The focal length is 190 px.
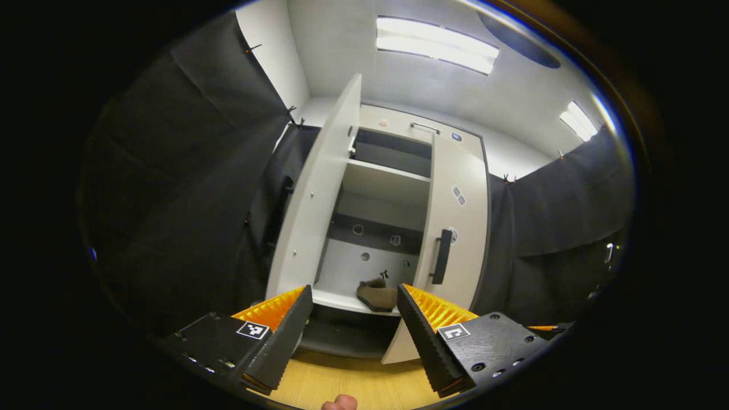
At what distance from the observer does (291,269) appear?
201mm

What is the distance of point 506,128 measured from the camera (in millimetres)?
1834

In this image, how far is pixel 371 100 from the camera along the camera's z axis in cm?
204.8

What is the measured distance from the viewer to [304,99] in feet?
6.337

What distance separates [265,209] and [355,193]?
0.537m

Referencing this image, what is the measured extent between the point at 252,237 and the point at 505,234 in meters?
1.352

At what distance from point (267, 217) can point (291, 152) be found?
44.8cm

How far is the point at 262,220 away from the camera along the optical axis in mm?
822

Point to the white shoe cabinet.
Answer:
[455,171]

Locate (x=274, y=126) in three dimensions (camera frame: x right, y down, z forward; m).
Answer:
(-0.555, -0.565, 0.937)

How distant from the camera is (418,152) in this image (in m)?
0.617

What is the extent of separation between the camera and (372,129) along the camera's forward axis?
21.81 inches

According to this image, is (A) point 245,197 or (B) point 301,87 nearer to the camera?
(A) point 245,197

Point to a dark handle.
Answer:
[442, 256]

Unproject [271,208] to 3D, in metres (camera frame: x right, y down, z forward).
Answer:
(-0.477, 0.014, 0.867)

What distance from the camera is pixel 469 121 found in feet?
6.539

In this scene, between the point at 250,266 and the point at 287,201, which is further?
the point at 287,201

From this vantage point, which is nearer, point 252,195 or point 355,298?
point 355,298

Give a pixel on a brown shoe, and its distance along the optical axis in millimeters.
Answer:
(376, 292), 383 millimeters

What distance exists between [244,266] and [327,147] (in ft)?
2.614
